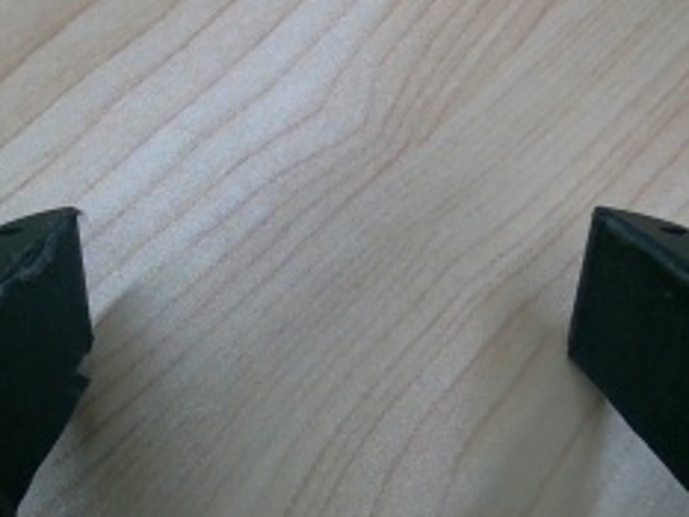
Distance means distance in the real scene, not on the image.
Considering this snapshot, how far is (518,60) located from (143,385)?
9.4 centimetres

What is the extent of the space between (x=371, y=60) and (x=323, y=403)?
6.8cm

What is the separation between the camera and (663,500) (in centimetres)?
9.6

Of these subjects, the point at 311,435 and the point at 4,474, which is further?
the point at 311,435

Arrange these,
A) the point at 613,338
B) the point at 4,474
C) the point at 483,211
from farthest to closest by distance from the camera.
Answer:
the point at 483,211 > the point at 613,338 > the point at 4,474

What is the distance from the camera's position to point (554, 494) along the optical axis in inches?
3.73

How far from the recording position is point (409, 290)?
0.107 m

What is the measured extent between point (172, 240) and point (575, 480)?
73 mm

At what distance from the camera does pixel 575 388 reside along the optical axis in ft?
0.335

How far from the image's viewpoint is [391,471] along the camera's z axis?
0.094 m

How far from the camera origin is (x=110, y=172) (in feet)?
0.365

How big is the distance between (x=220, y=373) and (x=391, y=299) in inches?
1.18

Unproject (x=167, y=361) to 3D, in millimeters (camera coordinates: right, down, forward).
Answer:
(-28, 16, 98)

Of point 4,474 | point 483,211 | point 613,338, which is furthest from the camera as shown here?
point 483,211

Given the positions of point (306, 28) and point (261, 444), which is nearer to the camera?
point (261, 444)

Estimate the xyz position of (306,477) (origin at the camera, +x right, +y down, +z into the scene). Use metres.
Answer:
(-0.006, 0.032, 0.093)

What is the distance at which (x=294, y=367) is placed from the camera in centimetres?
9.9

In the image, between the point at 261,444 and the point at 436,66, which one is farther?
the point at 436,66

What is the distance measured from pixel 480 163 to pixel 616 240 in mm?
39

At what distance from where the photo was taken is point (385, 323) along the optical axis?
10.4 cm

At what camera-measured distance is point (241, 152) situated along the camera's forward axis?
115 millimetres

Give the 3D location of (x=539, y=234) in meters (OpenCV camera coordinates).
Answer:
(0.033, -0.004, 0.113)
